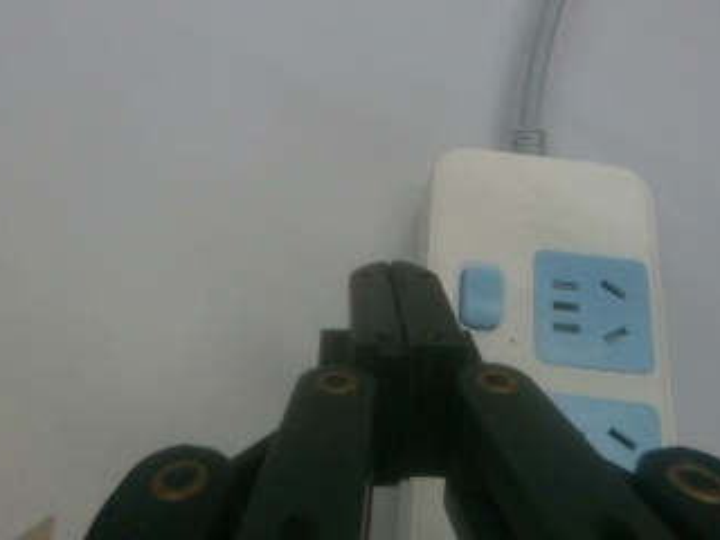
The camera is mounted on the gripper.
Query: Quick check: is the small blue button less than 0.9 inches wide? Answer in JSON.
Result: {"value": true}
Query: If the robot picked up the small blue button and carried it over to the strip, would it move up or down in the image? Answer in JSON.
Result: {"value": "up"}
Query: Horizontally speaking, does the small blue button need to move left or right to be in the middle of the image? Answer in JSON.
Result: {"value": "left"}
